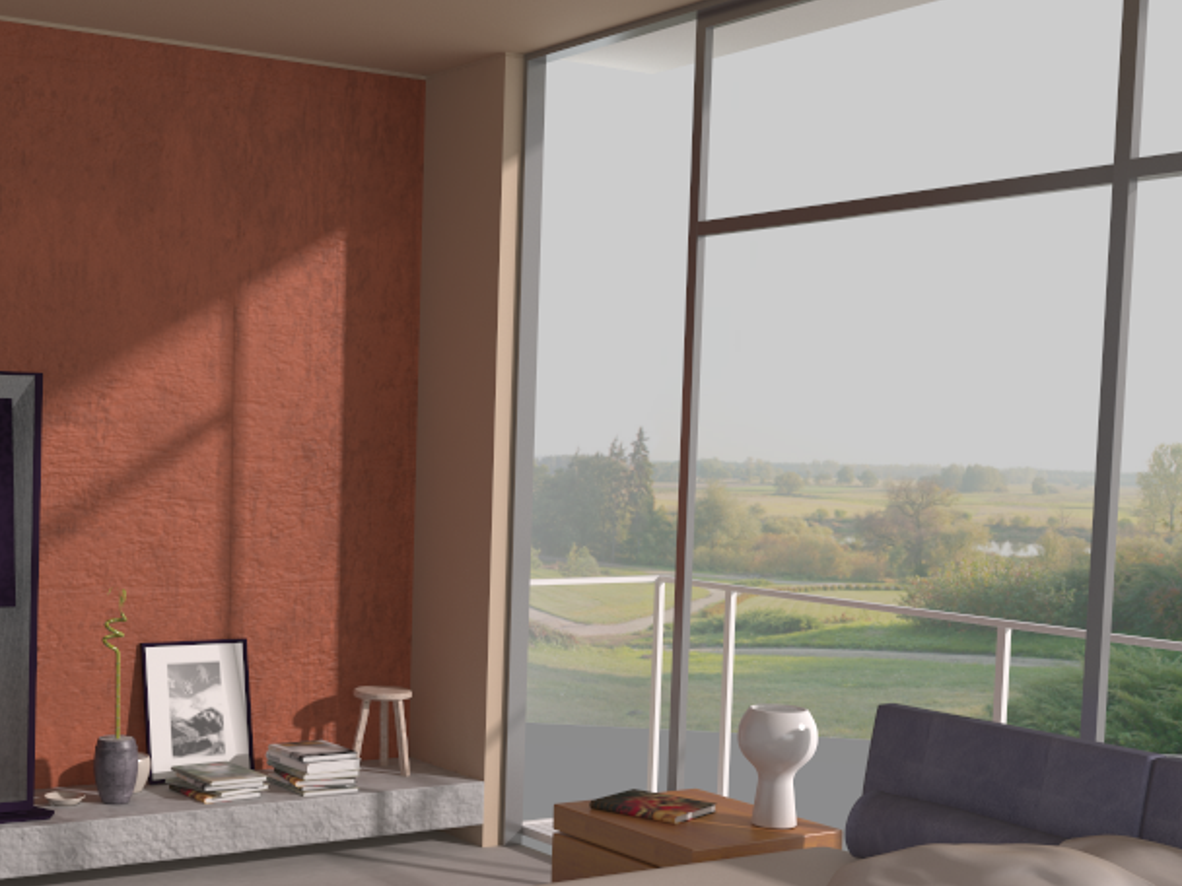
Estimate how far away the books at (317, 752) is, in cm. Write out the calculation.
Edges: (267, 758), (356, 752)
Real span ≈ 35.2 cm
Span in pixels = √((356 - 267)² + (758 - 752)²) = 89 px
Focal length ≈ 1720 px
Distance from the camera = focal length · real span / span in pixels = 1720 · 35.2 / 89 = 680.3 cm
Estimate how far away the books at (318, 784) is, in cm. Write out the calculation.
Edges: (268, 782), (357, 785)
Real span ≈ 35.1 cm
Span in pixels = √((357 - 268)² + (785 - 782)²) = 89 px
Distance from the camera = focal length · real span / span in pixels = 1720 · 35.1 / 89 = 678.3 cm
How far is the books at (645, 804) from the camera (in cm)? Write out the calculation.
Edges: (595, 798), (705, 816)
Real span ≈ 33.3 cm
Span in pixels = √((705 - 595)² + (816 - 798)²) = 111 px
Distance from the camera = focal length · real span / span in pixels = 1720 · 33.3 / 111 = 516.0 cm
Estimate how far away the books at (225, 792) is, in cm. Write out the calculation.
Edges: (167, 789), (268, 784)
Real span ≈ 38.9 cm
Span in pixels = √((268 - 167)² + (789 - 784)²) = 101 px
Distance from the camera = focal length · real span / span in pixels = 1720 · 38.9 / 101 = 662.5 cm
